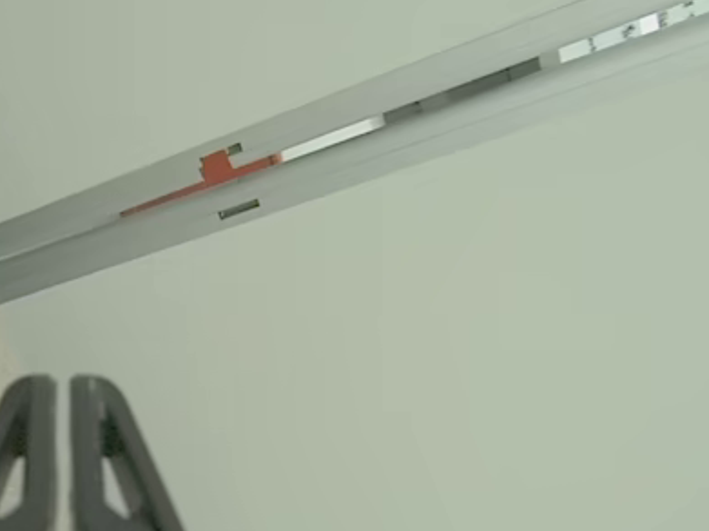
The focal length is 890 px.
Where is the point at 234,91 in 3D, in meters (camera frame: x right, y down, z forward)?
(-0.093, -0.140, 0.731)

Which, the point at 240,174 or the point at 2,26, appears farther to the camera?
the point at 240,174

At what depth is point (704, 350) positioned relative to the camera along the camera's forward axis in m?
0.918

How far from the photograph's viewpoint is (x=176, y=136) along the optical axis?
736mm

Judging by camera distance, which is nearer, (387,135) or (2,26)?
(2,26)

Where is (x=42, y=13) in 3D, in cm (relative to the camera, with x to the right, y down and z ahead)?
(-23.4, -20.1, 67.2)

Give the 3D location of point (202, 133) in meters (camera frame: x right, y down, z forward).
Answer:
(-0.120, -0.110, 0.739)

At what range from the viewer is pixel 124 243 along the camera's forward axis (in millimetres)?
772

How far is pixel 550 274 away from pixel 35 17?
486 mm

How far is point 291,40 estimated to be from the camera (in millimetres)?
723

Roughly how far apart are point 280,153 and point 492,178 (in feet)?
0.565

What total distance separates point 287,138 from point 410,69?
0.103 meters

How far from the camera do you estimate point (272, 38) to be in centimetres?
72.0

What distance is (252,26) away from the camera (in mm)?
712

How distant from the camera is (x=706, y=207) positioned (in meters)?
0.854

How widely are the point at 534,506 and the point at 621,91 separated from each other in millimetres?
413

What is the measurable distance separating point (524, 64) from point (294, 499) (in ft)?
1.488

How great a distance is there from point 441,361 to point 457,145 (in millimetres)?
203

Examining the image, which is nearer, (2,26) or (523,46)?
(2,26)

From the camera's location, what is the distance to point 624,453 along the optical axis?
0.958 m

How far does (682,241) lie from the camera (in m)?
0.865
